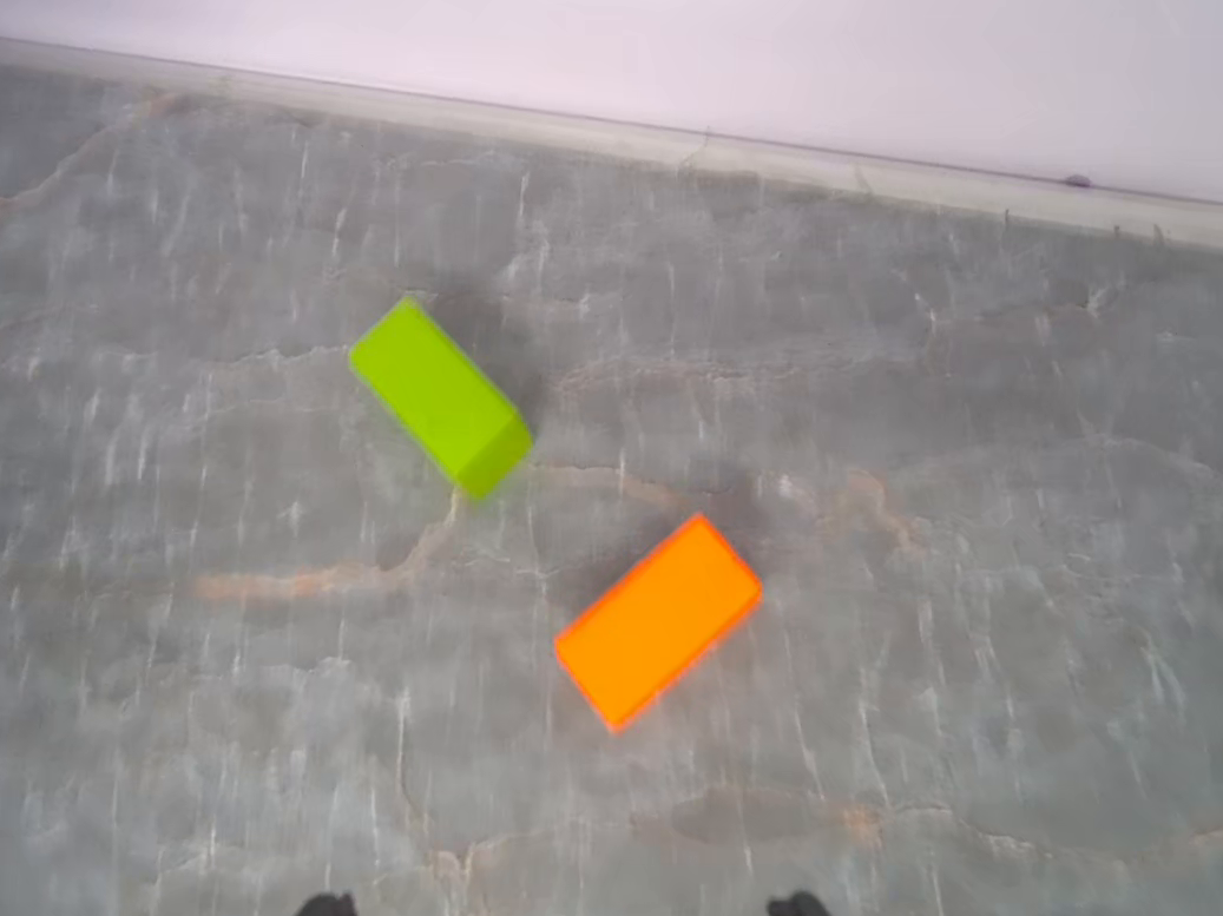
From the viewpoint of this photo, the orange brick near (684, 597) is 24.2 centimeters away.
The breadth of the green brick near (418, 371) is about 3.0 centimeters.
Measured end to end, the green brick near (418, 371) is approximately 6.6 centimeters.
The true width of the orange brick near (684, 597) is 3.1 centimeters.
The green brick near (418, 371) is at a depth of 27.2 centimeters.
Physically, the orange brick near (684, 597) is about 6.0 centimeters in length.
